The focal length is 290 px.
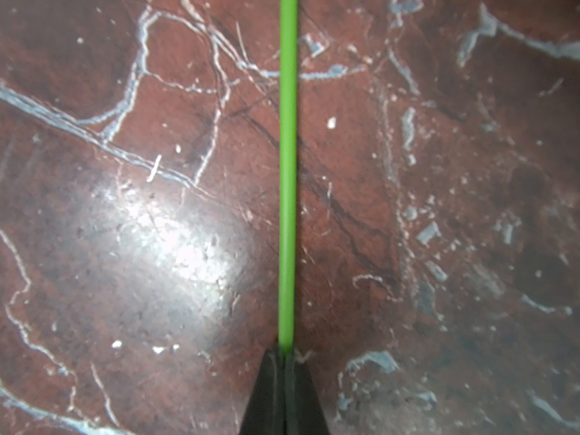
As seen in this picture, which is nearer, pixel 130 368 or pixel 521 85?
pixel 521 85

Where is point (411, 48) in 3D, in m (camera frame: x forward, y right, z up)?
(0.083, 0.036, 0.047)

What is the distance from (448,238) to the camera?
0.304ft

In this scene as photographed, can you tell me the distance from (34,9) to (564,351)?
198mm

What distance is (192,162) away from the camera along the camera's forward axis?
0.091 metres

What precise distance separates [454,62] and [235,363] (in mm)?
114

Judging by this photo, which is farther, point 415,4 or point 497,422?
point 497,422

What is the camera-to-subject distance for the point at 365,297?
0.097m

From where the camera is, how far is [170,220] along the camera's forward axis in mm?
95

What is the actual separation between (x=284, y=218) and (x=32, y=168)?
0.286 feet

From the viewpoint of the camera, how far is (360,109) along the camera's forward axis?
0.284ft

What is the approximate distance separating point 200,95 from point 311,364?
9.1cm

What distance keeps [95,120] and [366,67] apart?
0.289ft

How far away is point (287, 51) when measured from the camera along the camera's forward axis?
0.271 ft

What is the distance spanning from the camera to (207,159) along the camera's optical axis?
0.091m

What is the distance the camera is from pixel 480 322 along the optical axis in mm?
97

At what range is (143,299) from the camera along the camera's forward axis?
100mm

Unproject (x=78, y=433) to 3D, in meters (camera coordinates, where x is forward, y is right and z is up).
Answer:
(0.110, -0.081, -0.076)

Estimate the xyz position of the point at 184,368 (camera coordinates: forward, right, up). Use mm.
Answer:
(104, -38, -50)

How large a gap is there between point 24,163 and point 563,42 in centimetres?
17.2
